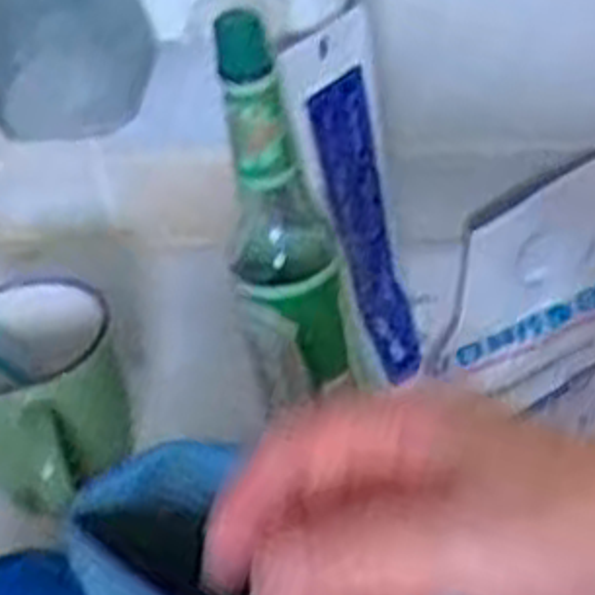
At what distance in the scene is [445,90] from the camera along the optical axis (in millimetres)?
705

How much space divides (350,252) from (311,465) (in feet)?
0.917

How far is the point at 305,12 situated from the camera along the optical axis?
0.601 meters

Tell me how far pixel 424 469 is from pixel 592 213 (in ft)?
1.151

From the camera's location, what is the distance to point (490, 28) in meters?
0.682

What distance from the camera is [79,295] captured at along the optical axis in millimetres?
687

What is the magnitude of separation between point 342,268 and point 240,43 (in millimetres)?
130

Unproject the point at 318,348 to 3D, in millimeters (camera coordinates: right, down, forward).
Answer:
(9, 22, 610)

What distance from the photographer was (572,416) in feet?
2.011

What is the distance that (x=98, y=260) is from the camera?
783 millimetres

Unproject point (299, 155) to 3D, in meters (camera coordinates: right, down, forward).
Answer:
(0.001, -0.061, 0.594)

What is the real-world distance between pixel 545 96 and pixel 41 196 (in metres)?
0.284

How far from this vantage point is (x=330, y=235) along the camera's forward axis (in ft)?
2.039

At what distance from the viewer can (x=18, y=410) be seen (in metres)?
0.634

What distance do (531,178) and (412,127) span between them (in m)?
0.067

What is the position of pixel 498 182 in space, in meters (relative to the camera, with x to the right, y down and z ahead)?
(0.104, -0.060, 0.722)

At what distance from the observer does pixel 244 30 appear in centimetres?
54.2

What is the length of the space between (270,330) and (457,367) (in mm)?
125
